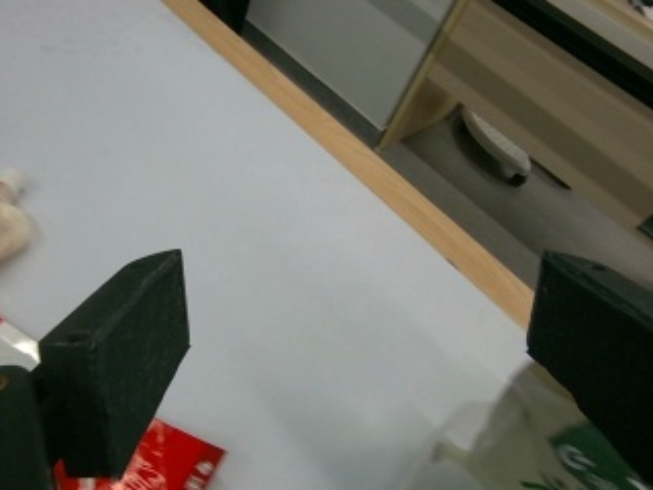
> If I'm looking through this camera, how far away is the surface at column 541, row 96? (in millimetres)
Roughly 1270 mm from the viewpoint.
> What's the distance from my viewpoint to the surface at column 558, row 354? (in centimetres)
It's 8.9 cm away.
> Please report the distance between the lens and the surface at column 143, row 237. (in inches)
Its depth is about 13.4 in.
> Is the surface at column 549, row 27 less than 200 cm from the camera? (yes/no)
yes
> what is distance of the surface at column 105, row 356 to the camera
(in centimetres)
Maybe 6.4 cm.
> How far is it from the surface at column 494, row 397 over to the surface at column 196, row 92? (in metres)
Approximately 0.417 m.
